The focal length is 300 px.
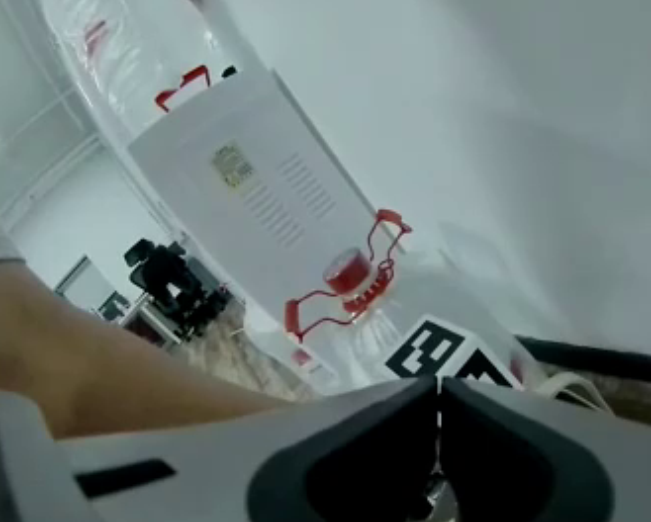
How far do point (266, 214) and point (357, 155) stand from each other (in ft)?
0.61

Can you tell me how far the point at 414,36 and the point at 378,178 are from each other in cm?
26.8

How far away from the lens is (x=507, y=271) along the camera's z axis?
425 millimetres

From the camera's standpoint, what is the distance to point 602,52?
13.2 centimetres

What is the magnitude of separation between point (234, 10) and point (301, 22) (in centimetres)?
20.1

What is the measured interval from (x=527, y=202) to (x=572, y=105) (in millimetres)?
142

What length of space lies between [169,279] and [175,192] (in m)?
3.42

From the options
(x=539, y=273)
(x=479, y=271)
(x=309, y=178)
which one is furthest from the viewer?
(x=309, y=178)

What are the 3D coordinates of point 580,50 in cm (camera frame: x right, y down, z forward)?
(19.3, -17.6, 14.6)

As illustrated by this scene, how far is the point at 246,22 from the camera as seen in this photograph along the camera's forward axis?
47.0 centimetres

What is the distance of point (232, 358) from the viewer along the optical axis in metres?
2.16

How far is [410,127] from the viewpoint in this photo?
0.37 metres

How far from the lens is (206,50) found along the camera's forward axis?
1.679 ft

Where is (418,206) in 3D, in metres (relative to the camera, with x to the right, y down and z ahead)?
(0.153, -0.092, 0.484)

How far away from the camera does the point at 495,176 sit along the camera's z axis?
315 mm

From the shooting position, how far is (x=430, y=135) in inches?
13.78

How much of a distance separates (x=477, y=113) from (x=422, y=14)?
4.85 inches

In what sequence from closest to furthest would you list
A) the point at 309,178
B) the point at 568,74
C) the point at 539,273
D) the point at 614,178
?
the point at 568,74 → the point at 614,178 → the point at 539,273 → the point at 309,178

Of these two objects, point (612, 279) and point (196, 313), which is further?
point (196, 313)

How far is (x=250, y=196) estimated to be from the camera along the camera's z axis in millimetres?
521

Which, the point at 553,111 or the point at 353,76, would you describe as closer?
the point at 553,111

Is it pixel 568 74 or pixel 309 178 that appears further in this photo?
pixel 309 178

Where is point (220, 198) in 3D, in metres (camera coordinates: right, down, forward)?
(-0.173, -0.097, 0.503)
